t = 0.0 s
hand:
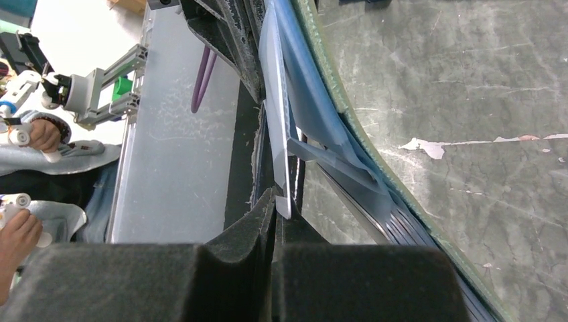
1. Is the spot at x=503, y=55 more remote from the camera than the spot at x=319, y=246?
Yes
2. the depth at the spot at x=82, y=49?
2140 millimetres
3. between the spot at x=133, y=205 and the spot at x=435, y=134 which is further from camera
The spot at x=133, y=205
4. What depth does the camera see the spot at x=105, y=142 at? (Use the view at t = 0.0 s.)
897 millimetres
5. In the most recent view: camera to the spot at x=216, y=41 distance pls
157 millimetres
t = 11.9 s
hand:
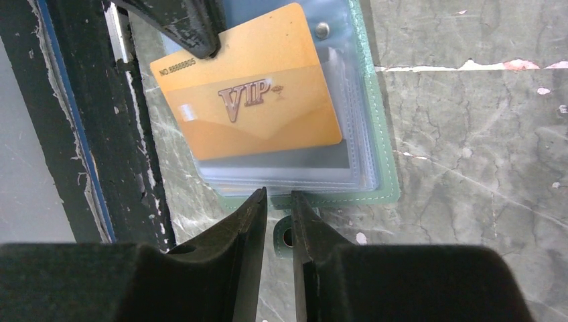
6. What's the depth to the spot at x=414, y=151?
125 millimetres
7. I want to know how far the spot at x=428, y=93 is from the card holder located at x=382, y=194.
50 millimetres
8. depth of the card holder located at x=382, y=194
137 millimetres
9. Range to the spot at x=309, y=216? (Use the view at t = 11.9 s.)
103 millimetres
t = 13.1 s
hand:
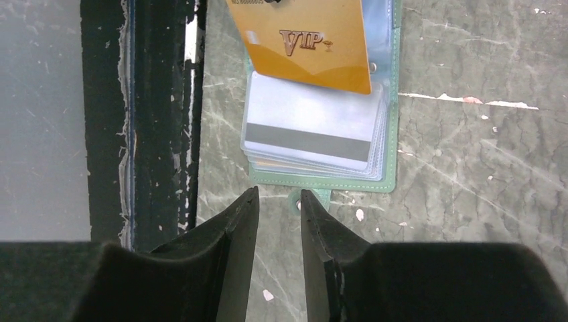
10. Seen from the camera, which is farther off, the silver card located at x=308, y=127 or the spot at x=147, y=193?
The spot at x=147, y=193
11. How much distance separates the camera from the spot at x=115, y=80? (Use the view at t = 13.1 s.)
248 millimetres
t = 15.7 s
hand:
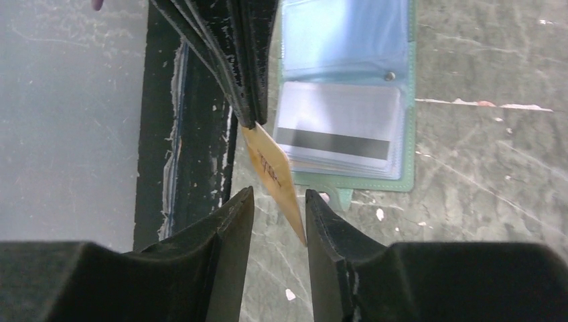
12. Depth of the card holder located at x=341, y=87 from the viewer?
210 millimetres
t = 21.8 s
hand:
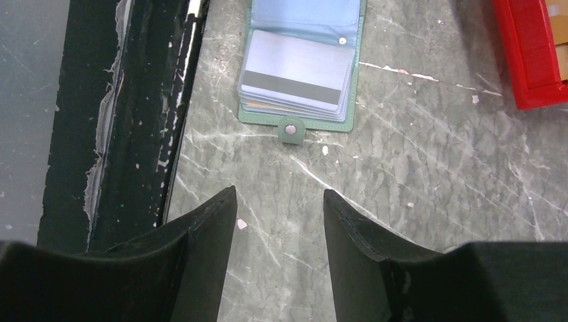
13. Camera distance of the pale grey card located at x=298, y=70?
252 millimetres
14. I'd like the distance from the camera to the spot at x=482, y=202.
268 millimetres
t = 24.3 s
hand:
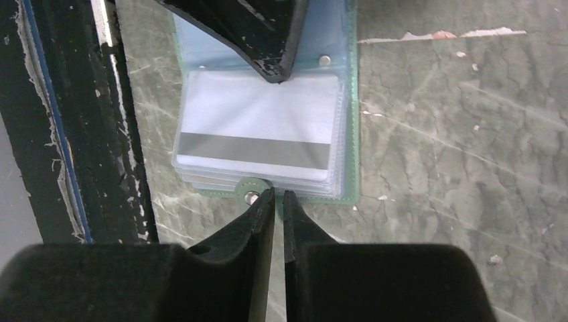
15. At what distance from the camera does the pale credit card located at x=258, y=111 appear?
167 millimetres
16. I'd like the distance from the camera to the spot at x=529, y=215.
147 millimetres
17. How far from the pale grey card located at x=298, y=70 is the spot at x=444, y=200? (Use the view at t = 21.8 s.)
179 millimetres
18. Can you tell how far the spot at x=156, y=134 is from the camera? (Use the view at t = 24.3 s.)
196 millimetres
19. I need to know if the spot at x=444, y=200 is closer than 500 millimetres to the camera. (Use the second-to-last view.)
Yes
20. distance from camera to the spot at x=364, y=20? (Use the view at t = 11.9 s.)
115 millimetres
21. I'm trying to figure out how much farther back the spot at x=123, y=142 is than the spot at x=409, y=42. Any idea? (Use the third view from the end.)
133 millimetres
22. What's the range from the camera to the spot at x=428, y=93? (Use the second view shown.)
115 millimetres
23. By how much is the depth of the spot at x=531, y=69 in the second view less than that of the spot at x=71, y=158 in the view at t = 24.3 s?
123 millimetres
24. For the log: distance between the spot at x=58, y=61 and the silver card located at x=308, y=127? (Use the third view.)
251 millimetres
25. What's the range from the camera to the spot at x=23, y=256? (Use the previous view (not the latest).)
35 millimetres
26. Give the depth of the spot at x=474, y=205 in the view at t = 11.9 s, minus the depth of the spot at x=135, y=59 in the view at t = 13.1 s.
-118 millimetres
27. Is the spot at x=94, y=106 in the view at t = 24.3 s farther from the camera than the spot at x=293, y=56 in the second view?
Yes
